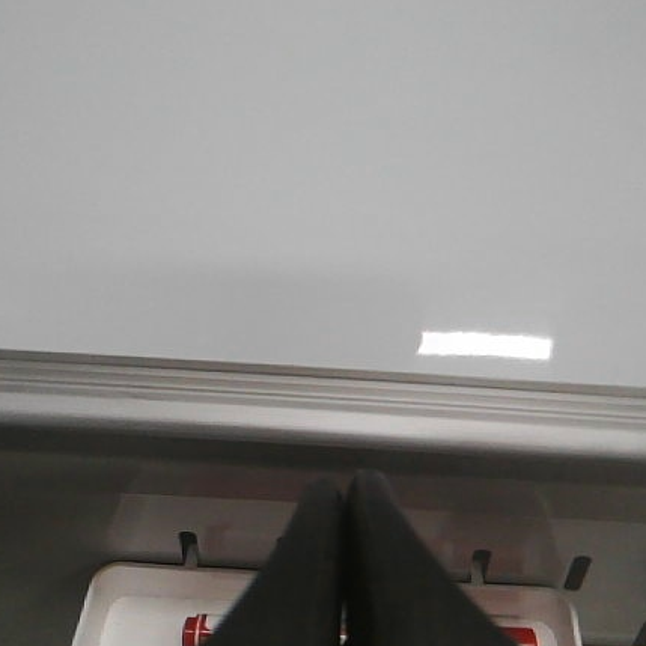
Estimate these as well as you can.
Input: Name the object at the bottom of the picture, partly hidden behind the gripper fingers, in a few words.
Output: A white tray with red items in it
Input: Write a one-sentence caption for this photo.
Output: Dark gripper fingers point toward a glossy pale panel with a metallic edge, above a white tray holding something red.
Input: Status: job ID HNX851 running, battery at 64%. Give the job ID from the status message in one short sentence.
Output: The job ID is HNX851.
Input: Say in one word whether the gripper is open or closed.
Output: Closed
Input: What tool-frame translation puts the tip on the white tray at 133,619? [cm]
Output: Left: 8.5 cm, then down: 14.4 cm, then forward: 14.3 cm
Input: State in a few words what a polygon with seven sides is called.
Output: A heptagon
